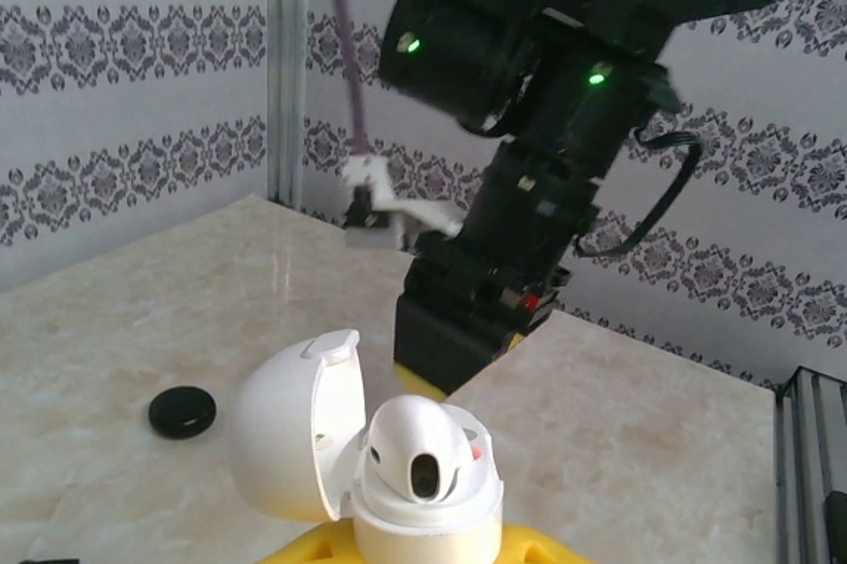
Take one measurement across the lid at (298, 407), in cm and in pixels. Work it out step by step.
Physical size ≈ 2.3 cm
Edge pixels: (298, 344), (298, 520)
Size in the image = 520 − 344 = 176 px
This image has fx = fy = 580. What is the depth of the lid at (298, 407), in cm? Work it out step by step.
Distance = focal length × physical size ÷ size in the image = 580 × 2.3 ÷ 176 = 7.6 cm
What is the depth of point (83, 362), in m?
0.490
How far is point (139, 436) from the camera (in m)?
0.435
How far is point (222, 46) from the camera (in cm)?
69.4
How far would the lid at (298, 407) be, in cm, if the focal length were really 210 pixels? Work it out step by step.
Distance = focal length × physical size ÷ size in the image = 210 × 2.3 ÷ 176 = 2.7 cm
